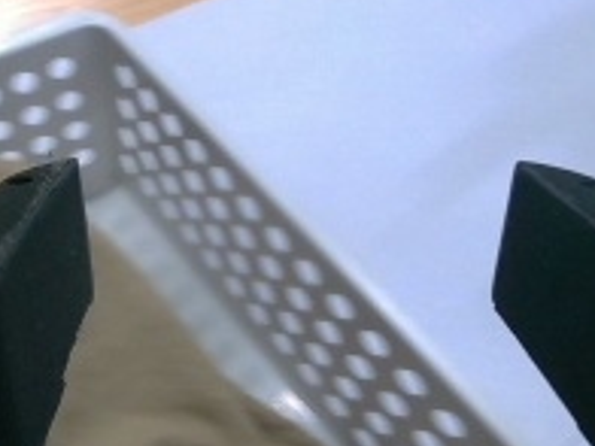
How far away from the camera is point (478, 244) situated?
30.9 centimetres

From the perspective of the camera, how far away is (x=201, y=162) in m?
0.228

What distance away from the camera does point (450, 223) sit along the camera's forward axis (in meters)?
0.314

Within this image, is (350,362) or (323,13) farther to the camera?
(323,13)

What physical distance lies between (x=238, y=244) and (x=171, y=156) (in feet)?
0.140

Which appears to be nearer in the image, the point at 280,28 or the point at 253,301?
the point at 253,301

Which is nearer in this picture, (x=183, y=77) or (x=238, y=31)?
(x=183, y=77)

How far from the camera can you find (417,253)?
0.300 m

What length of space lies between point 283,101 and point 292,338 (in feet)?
0.509

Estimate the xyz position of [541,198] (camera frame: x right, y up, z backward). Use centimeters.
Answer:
(3.8, 0.4, -10.6)

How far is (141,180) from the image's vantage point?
0.280m

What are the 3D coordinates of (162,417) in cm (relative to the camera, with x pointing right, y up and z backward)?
(-4.0, -5.7, -18.7)

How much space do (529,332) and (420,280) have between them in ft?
0.597

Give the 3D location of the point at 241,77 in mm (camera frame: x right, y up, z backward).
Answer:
(-30, 77, -354)

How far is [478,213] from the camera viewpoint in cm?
32.0

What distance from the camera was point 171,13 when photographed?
0.379 meters

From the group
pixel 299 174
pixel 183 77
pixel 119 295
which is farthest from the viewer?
pixel 183 77

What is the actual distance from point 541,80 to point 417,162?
10.8 centimetres

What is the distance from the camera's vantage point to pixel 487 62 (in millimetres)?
392

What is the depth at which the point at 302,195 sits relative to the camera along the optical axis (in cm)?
31.0

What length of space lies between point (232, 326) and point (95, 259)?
0.073 meters

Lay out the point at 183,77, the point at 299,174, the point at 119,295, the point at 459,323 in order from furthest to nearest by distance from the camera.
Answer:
the point at 183,77, the point at 299,174, the point at 459,323, the point at 119,295

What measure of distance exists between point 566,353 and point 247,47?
30.3 centimetres
